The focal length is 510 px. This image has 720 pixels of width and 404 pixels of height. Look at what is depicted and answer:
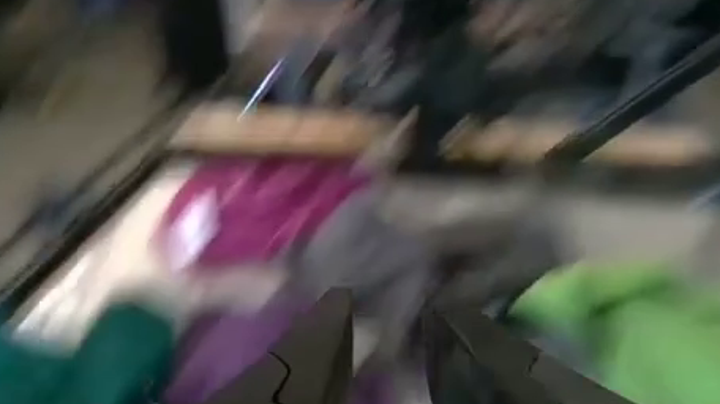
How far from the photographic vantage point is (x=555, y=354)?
350 mm

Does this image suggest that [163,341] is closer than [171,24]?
Yes

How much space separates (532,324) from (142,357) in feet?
0.934

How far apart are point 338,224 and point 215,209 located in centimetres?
14.7

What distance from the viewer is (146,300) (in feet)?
1.401

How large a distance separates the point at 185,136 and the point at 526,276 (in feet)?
1.886

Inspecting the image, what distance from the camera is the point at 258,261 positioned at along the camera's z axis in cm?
52.6

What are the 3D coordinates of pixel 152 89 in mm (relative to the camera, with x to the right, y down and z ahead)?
(-1553, -841, 3810)

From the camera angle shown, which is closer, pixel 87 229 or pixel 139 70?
pixel 87 229

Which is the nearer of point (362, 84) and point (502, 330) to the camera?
point (502, 330)

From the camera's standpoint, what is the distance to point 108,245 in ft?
1.844

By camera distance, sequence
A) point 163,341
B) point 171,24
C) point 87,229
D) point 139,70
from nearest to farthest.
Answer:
point 163,341
point 87,229
point 171,24
point 139,70

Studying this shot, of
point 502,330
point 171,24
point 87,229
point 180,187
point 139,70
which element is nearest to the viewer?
point 502,330

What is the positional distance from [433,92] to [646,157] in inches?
14.16

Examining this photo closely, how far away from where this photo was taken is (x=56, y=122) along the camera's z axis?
3.308 m

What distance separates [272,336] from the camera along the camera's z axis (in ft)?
1.141

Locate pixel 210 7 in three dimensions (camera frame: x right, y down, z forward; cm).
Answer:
(-98.7, -128.5, 339.8)

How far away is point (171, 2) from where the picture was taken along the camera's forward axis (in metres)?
3.210

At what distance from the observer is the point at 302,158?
0.725 m

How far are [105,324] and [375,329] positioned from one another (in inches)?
8.28

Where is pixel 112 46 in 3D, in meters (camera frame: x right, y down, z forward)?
(-2.309, -1.450, 4.754)

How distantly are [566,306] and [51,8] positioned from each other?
4847 millimetres

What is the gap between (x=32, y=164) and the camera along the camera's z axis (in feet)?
9.105
